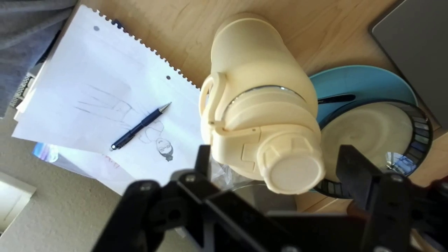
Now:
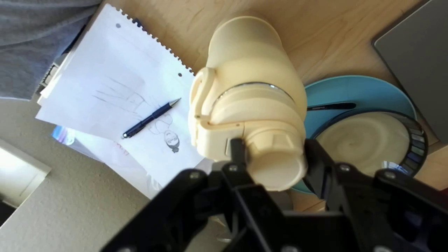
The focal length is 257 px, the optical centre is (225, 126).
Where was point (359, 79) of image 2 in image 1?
[357, 69]
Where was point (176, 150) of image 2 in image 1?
[170, 158]
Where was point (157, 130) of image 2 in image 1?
[148, 139]
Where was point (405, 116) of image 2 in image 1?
[408, 104]
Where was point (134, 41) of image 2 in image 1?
[116, 44]
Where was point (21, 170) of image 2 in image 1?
[3, 192]
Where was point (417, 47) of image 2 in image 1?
[416, 31]
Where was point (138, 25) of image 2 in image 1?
[119, 26]
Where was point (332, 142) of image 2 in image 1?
[333, 136]
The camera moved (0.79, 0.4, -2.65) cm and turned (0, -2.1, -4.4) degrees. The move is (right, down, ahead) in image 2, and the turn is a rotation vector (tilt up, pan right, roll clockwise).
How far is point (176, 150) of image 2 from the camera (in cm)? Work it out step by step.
Same point in image 1: (170, 158)
Lens distortion: small
With the camera's turn undone = (170, 158) rotated by (0, 2.1, 4.4) degrees = (178, 154)
Parallax in y = 154 - 150 = 4 px, too small to triangulate
Depth by eye ≈ 48.8 cm
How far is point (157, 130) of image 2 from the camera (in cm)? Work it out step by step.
Same point in image 1: (148, 139)
Lens distortion: small
With the camera's turn undone = (148, 139) rotated by (0, 2.1, 4.4) degrees = (157, 133)
Parallax in y = 133 - 130 = 3 px, too small to triangulate
Depth by eye ≈ 47.2 cm
